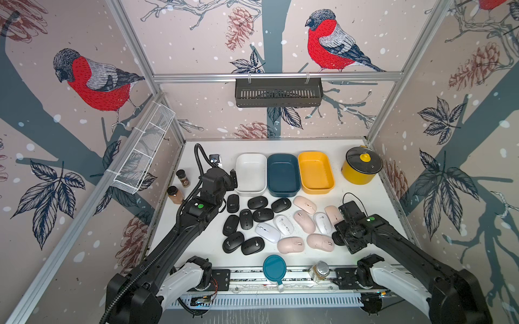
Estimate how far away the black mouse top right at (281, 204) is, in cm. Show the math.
Opposite edges: (271, 208), (291, 201)
True span ≈ 10.1 cm
Apparent span = √((291 − 271)² + (208 − 201)²) = 21 px
Focal length ≈ 200 px
Distance = focal length × true span / apparent span = 200 × 10.1 / 21 = 96.2 cm
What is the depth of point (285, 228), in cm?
85.6
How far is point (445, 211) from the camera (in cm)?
71.9
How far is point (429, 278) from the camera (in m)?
0.431
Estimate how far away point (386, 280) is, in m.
0.580
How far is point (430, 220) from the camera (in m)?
0.797
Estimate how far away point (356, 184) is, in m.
1.025
